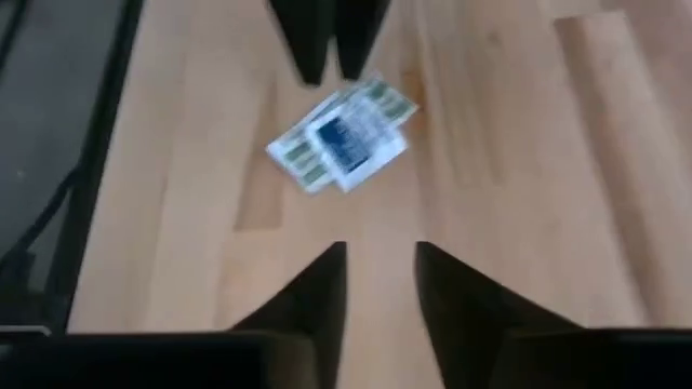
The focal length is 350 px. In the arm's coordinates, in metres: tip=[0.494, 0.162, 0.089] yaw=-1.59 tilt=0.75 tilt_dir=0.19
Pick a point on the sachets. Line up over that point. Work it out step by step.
Sachets: pixel (345, 136)
Going straight down, the gripper lands at: (402, 285)
Gap right in the picture: about -0.031 m
Gap up in the picture: about 0.092 m
Picture right, in the arm's axes = (cos(yaw), sin(yaw)) = (cos(-1.59), sin(-1.59)) = (-0.019, -1.000)
Picture up, in the arm's axes = (-sin(yaw), cos(yaw)) = (1.000, -0.019)
Move = gap right * picture right + gap up * picture up = -0.031 * (-0.019, -1.000) + 0.092 * (1.000, -0.019) = (0.093, 0.029) m
Target = tip + move = (0.494, 0.162) + (0.093, 0.029) = (0.587, 0.191) m
Distance to move = sqrt(0.093^2 + 0.029^2) = 0.097 m
Lined up before the move (within 0.02 m)? 0.097 >= 0.02, so no
